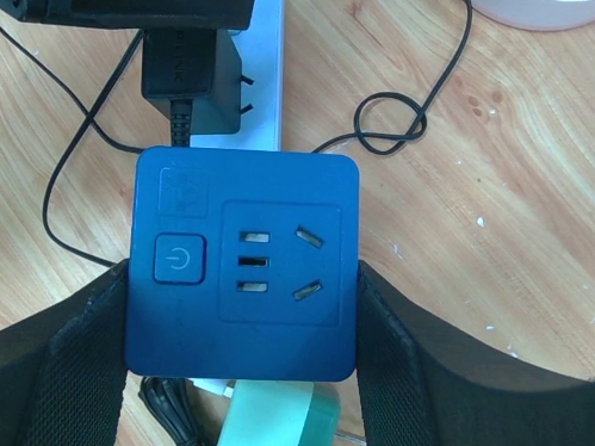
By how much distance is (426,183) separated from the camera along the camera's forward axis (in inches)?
9.47

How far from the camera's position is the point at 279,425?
211mm

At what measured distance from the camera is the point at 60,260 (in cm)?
24.5

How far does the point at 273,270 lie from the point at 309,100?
0.14m

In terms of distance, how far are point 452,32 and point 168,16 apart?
152mm

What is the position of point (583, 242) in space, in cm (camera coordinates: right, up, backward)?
(12.7, -0.9, -23.6)

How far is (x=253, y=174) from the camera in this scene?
0.13 m

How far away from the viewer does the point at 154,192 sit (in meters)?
0.12

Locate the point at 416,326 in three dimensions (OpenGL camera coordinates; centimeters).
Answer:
(2.2, -1.9, -9.9)

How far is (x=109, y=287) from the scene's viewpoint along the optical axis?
11.9 cm

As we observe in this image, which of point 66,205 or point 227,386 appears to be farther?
point 66,205

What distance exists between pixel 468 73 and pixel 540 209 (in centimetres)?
7.1

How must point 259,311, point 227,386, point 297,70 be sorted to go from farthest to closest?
point 297,70 > point 227,386 > point 259,311

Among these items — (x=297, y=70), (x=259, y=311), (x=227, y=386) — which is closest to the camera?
(x=259, y=311)

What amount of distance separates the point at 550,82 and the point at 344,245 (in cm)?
16.8

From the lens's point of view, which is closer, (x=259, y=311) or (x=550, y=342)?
(x=259, y=311)

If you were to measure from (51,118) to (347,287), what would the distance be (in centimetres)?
19.4

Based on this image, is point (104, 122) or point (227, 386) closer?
point (227, 386)

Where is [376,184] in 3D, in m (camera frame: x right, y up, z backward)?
(0.036, 0.018, -0.241)

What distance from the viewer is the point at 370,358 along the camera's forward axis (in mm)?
119

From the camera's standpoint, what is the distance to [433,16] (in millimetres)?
245

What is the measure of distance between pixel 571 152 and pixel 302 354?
0.18 m

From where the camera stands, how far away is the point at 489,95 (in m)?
0.24
